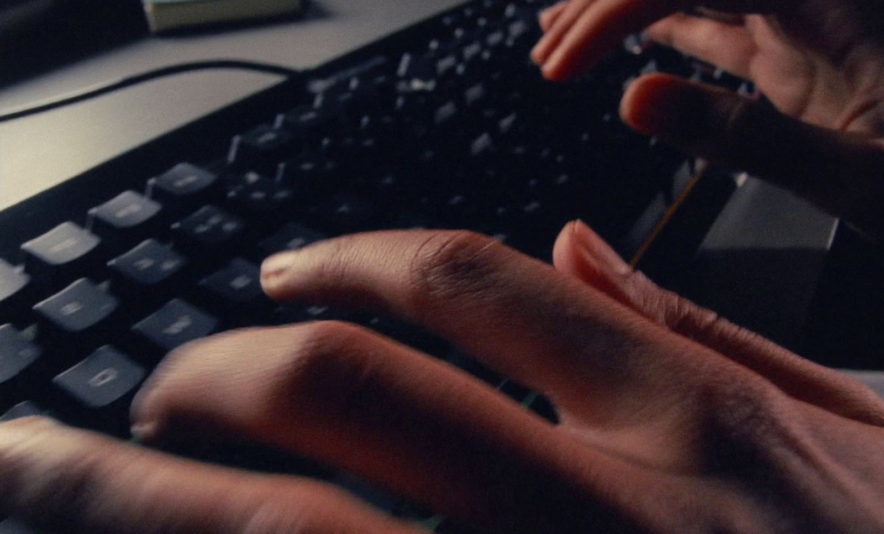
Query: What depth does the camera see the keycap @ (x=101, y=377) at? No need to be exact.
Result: roughly 169 millimeters
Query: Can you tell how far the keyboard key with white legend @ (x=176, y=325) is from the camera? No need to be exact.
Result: roughly 178 millimeters
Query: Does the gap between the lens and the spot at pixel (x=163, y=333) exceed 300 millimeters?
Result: no
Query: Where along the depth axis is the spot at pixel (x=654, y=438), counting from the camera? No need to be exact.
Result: roughly 165 millimeters
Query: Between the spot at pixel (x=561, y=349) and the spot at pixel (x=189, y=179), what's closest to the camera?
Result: the spot at pixel (x=561, y=349)
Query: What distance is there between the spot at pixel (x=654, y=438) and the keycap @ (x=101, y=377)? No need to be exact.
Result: roughly 88 millimeters
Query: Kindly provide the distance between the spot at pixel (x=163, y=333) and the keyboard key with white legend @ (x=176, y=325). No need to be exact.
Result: roughly 3 millimeters
